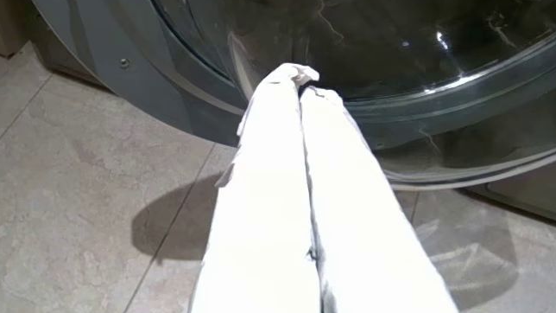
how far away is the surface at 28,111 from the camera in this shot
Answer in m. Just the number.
0.991
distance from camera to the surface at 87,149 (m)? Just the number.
0.948
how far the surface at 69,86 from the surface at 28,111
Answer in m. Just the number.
0.088
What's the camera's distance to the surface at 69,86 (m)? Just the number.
1.032
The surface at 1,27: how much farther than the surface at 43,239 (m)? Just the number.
0.142
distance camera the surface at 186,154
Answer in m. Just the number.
0.953
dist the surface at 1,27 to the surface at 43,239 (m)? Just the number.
0.418
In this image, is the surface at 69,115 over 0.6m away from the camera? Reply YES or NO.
YES.
